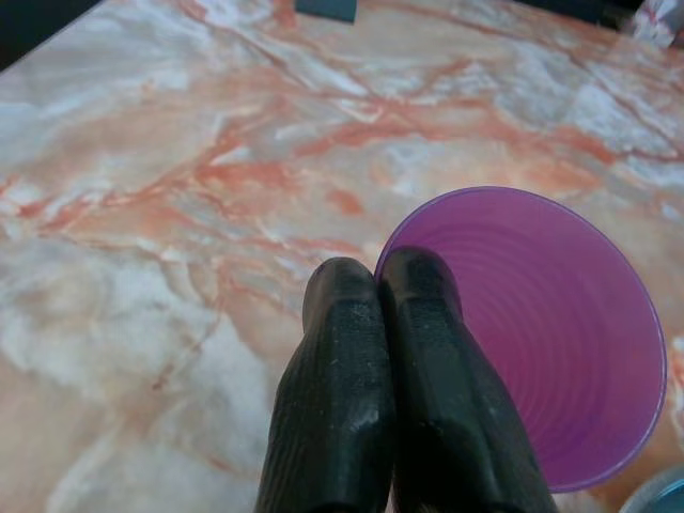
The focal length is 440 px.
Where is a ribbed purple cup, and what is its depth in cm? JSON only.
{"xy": [559, 312], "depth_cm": 13.0}
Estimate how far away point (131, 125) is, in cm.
29.6
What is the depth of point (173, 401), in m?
0.18
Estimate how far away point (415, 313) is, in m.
0.07
